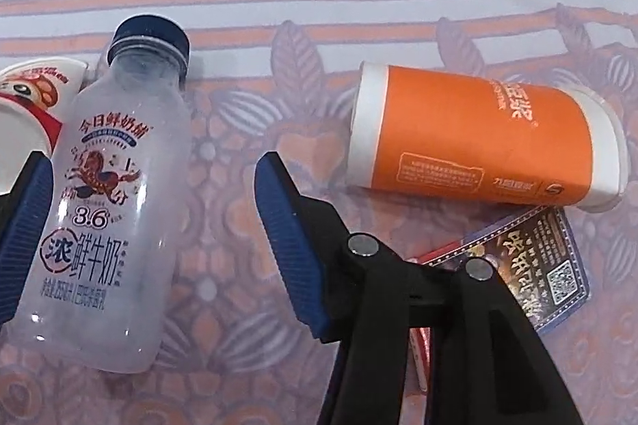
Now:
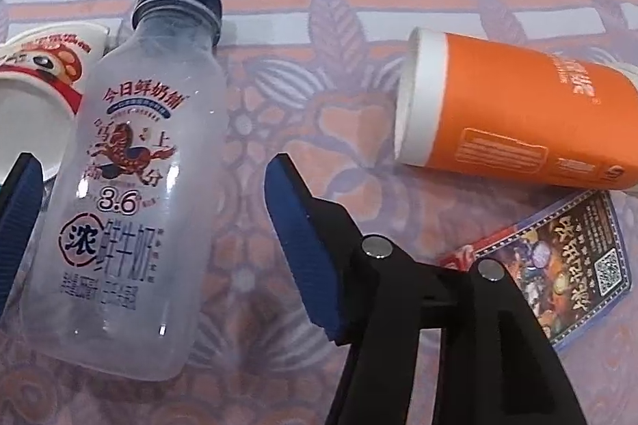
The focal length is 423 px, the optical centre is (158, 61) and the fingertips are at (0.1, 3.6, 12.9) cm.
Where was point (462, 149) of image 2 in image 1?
[402, 172]
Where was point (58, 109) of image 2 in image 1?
[40, 138]
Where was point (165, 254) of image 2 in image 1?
[131, 263]
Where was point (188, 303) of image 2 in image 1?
[154, 308]
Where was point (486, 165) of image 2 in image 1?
[428, 185]
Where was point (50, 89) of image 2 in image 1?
[30, 116]
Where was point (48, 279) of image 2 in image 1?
[32, 283]
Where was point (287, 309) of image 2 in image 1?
[247, 316]
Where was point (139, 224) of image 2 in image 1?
[107, 237]
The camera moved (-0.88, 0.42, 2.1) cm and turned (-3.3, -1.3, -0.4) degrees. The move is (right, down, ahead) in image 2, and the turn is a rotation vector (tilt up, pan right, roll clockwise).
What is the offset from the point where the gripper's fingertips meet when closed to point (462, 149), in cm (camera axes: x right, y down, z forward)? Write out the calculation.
In image 1: (402, 172)
Lens distortion: too large to triangulate
Estimated depth ~ 11.1 cm
Right of the camera ~ 10.1 cm
Down from the camera ~ 3.0 cm
From the fingertips = (right, down, depth) - fingertips = (10.1, 3.0, 11.1) - (0.1, 3.6, 12.9) = (10.0, -0.6, -1.8) cm
Between the fingers? no
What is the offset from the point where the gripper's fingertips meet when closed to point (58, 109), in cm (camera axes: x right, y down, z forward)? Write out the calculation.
In image 1: (40, 138)
Lens distortion: small
With the camera's turn undone = (40, 138) rotated by (3.3, 1.3, 0.4) degrees = (51, 112)
Shift in x = 51 - 58 = -7 px, too small to triangulate
Estimated depth ~ 15.5 cm
Right of the camera = (x - centre x) * depth / focal length = (58 - 158) * 15.5 / 423 = -3.7 cm
Down from the camera = (y - centre y) * depth / focal length = (109 - 61) * 15.5 / 423 = 1.8 cm
From the fingertips = (right, down, depth) - fingertips = (-3.7, 1.8, 15.5) - (0.1, 3.6, 12.9) = (-3.8, -1.8, 2.6) cm
Between the fingers? no
